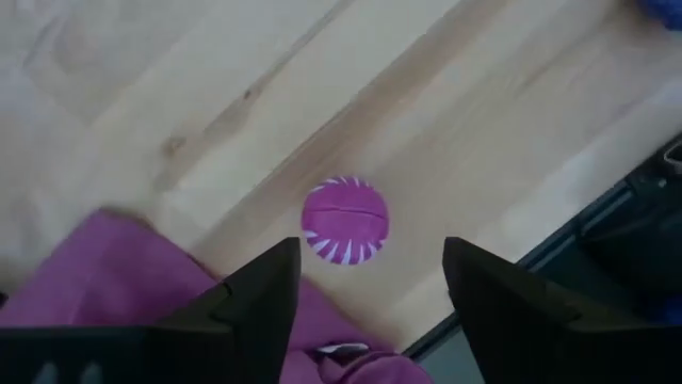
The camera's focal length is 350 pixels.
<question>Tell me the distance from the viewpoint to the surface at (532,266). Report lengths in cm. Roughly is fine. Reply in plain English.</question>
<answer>The distance between the camera and the surface at (532,266) comes out to 28 cm.</answer>
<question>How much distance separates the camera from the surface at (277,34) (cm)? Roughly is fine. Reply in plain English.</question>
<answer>The distance between the camera and the surface at (277,34) comes out to 20 cm.</answer>
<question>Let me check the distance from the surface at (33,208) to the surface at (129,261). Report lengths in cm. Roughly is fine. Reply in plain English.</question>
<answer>The 3D distance between the surface at (33,208) and the surface at (129,261) comes to 7 cm.</answer>
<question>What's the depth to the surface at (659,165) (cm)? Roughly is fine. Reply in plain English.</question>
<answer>From the viewpoint of this photo, the surface at (659,165) is 26 cm away.</answer>
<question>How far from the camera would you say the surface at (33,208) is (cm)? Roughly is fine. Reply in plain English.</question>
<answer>Along the camera's viewing axis, the surface at (33,208) is 22 cm out.</answer>
